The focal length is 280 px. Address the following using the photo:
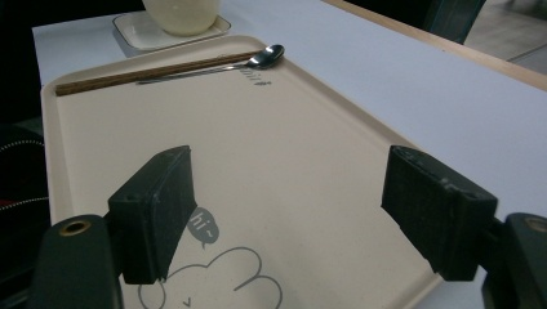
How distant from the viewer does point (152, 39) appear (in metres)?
0.419

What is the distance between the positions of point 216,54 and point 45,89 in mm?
198

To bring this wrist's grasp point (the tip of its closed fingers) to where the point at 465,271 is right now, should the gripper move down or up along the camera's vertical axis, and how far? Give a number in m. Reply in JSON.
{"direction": "down", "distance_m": 0.025}

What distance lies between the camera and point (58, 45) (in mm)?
412

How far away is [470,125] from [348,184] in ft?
0.531

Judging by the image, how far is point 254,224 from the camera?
0.639 feet

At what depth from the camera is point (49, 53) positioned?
39.3 centimetres

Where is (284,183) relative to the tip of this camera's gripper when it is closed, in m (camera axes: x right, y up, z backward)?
(0.000, -0.017, -0.109)

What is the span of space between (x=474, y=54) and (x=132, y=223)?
531 millimetres

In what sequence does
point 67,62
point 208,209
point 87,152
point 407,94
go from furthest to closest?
point 67,62 → point 407,94 → point 87,152 → point 208,209

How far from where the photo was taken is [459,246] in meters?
0.073

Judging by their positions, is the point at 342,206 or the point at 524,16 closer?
the point at 342,206

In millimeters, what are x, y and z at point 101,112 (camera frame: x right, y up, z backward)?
(-178, 43, -289)

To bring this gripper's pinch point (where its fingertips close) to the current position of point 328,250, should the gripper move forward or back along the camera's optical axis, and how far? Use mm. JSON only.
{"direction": "forward", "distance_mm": 68}

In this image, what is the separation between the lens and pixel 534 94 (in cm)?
32.5

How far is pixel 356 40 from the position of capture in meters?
0.436

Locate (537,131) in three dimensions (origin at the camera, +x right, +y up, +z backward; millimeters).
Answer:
(260, 22, -274)

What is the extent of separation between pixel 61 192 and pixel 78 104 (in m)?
0.133

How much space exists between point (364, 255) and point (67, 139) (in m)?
0.274

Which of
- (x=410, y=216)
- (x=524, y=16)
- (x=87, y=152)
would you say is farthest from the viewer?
(x=524, y=16)

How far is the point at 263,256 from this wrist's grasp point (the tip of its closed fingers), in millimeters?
89

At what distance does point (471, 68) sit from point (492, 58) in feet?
0.288

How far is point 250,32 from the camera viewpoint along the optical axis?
45.5 cm

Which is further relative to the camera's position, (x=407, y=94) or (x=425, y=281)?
(x=407, y=94)

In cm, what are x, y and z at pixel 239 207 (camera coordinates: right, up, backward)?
(-2.5, -3.9, -20.5)

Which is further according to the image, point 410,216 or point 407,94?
point 407,94

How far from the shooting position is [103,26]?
47.0 centimetres
